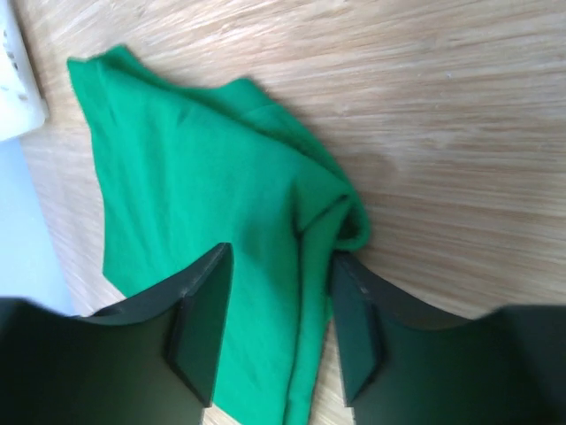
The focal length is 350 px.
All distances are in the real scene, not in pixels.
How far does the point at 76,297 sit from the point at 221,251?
0.576 meters

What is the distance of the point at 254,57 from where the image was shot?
0.500 ft

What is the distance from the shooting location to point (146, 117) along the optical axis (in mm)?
191

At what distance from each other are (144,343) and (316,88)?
0.360 ft

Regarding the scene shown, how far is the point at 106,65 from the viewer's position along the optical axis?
0.216 meters

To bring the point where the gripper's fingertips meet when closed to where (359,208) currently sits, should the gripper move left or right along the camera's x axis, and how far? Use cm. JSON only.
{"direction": "right", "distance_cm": 3.1}

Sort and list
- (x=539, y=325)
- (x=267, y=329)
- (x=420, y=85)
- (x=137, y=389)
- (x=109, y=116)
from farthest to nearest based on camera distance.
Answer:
(x=109, y=116)
(x=267, y=329)
(x=420, y=85)
(x=137, y=389)
(x=539, y=325)

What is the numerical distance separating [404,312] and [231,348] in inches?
5.70

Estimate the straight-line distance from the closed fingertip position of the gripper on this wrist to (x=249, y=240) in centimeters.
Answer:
1.5

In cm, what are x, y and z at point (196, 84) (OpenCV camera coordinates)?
(-4.7, -6.9, 18.6)

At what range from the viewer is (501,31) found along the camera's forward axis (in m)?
0.090

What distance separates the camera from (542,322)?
3.4 cm

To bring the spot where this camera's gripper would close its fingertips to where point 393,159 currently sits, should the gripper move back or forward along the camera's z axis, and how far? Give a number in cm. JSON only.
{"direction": "back", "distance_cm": 2.8}

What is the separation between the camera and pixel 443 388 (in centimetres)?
5.0

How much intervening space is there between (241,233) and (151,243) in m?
0.110

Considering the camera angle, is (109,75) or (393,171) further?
(109,75)

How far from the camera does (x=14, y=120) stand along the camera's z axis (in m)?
0.359

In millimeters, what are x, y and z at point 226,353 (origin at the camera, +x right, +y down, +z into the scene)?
(-34, 83, 203)

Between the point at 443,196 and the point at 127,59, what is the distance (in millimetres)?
206

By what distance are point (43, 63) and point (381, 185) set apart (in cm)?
38.8

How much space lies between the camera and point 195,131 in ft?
0.534

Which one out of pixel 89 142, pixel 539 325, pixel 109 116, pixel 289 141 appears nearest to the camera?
pixel 539 325

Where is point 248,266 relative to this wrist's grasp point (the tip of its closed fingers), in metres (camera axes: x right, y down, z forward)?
(-0.014, 0.008, 0.013)

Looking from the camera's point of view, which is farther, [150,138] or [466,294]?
[150,138]

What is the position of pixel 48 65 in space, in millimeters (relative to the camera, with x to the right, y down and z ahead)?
(-236, -147, 343)

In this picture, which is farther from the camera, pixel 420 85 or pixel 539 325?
pixel 420 85

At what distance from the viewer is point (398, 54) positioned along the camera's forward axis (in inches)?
4.32
